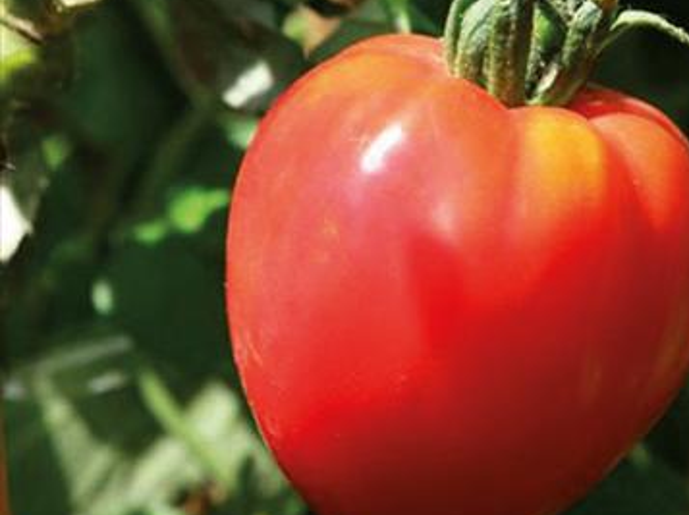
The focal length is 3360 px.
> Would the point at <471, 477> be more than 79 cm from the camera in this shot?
no
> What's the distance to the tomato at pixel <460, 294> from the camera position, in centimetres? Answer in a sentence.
It's roughly 52.2 cm from the lens.
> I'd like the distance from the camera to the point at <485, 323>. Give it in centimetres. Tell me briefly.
Around 52.2 cm.
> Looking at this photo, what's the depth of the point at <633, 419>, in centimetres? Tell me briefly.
53.9 cm, roughly.
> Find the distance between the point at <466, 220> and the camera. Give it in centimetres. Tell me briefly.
Estimated at 52.2 cm.
